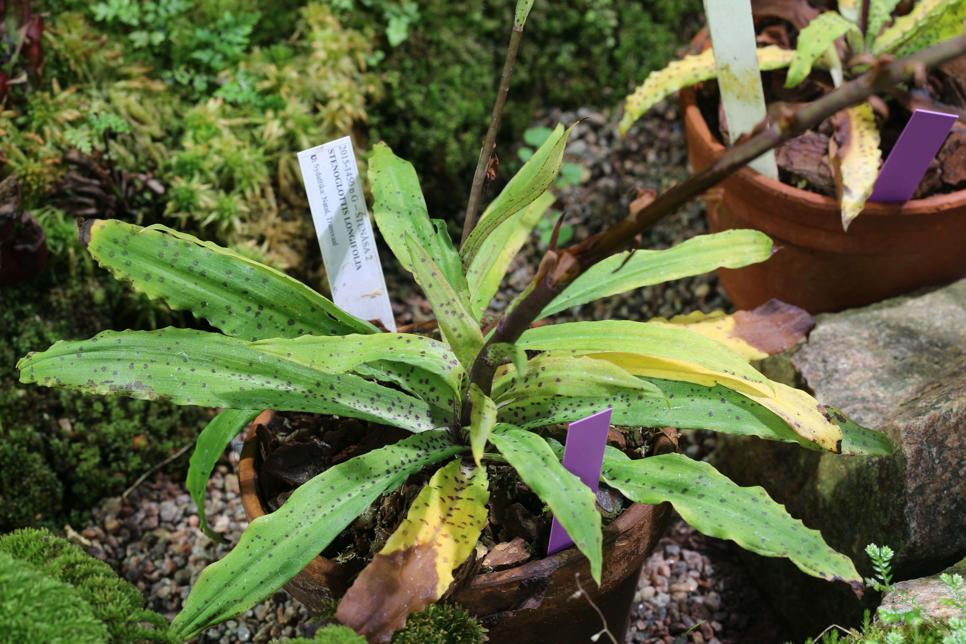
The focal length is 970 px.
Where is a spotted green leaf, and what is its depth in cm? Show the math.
Pixel: (214, 376)
Opposite edges: (20, 359), (429, 408)
Size in the image = √((429 − 20)² + (408 − 359)²) = 412 px
True size ≈ 16.1 cm
Depth = focal length × true size / size in the image = 970 × 16.1 / 412 = 37.9 cm
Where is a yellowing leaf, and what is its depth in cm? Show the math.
Pixel: (779, 404)
Opposite edges: (497, 372), (839, 430)
Size in the image = √((839 − 497)² + (430 − 372)²) = 347 px
True size ≈ 13.8 cm
Depth = focal length × true size / size in the image = 970 × 13.8 / 347 = 38.6 cm
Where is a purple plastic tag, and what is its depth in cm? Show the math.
Pixel: (581, 464)
Opposite edges: (552, 553), (597, 412)
Size in the image = √((597 − 552)² + (553 − 412)²) = 148 px
True size ≈ 5.3 cm
Depth = focal length × true size / size in the image = 970 × 5.3 / 148 = 34.7 cm
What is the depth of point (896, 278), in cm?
52.1
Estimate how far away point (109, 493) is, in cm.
53.1
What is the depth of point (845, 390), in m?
0.461
